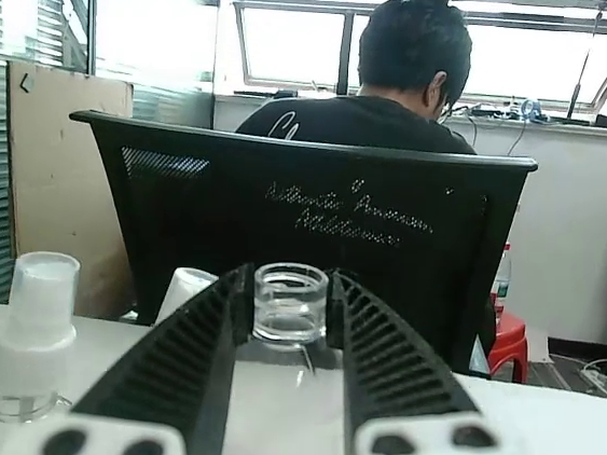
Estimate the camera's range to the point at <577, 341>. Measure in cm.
approx. 202.6 centimeters
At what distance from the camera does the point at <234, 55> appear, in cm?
approx. 218.4 centimeters
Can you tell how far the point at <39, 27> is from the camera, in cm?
approx. 111.7 centimeters
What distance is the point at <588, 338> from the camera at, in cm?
approx. 202.0 centimeters
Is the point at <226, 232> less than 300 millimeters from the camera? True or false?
false
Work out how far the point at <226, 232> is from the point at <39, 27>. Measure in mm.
approx. 916 millimeters
